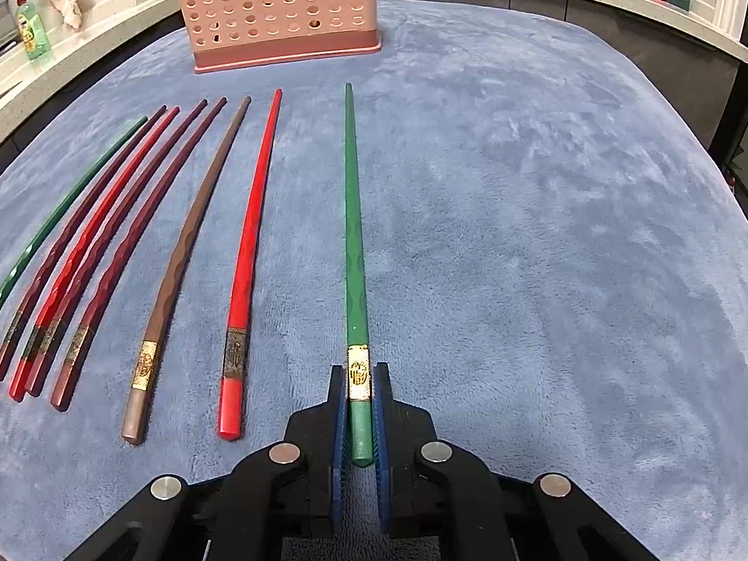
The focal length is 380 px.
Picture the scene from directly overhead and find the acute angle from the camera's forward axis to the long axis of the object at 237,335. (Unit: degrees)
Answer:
around 2°
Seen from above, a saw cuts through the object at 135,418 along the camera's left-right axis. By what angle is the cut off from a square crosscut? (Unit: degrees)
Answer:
around 11°
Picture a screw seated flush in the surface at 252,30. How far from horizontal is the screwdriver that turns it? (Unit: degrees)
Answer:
around 2°
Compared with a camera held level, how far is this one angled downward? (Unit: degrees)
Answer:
around 53°
